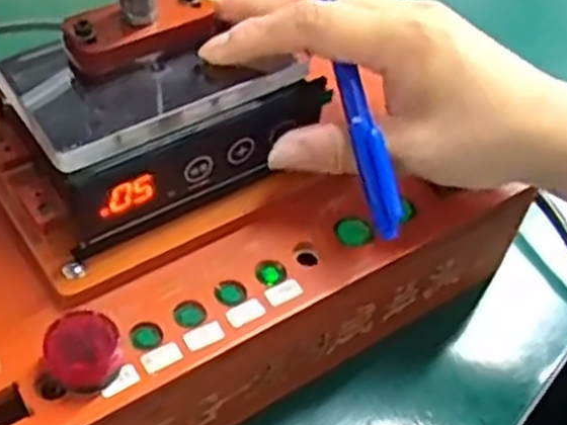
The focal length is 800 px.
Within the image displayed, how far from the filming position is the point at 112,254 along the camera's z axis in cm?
33.3

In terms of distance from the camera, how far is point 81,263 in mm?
328

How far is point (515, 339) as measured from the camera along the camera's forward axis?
33.26 inches

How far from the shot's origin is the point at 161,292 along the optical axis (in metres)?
0.331

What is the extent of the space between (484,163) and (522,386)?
19.9 centimetres

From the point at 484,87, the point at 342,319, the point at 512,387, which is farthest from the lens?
the point at 512,387

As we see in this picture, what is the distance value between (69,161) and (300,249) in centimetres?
10.6

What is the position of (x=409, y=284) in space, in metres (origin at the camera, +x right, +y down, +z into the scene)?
(0.061, 0.035, 0.387)

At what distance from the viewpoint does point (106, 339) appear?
30.5 cm

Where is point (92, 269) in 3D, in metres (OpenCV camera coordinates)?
(-0.078, 0.024, 0.327)

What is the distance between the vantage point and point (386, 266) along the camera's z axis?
36.9 centimetres

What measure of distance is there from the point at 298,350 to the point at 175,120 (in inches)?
4.55

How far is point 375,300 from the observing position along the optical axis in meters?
0.375

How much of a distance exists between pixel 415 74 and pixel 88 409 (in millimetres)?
180

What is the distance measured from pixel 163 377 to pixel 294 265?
7.7 centimetres

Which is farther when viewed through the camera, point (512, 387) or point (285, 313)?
point (512, 387)

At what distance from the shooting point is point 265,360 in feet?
1.140

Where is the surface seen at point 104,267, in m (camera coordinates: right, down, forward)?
(-0.074, 0.023, 0.329)

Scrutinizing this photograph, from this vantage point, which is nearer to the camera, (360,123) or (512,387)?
(360,123)

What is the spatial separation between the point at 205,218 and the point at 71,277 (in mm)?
64

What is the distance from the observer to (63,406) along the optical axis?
296 mm

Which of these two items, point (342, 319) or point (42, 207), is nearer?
point (42, 207)

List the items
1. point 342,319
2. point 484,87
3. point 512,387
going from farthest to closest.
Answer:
1. point 512,387
2. point 342,319
3. point 484,87
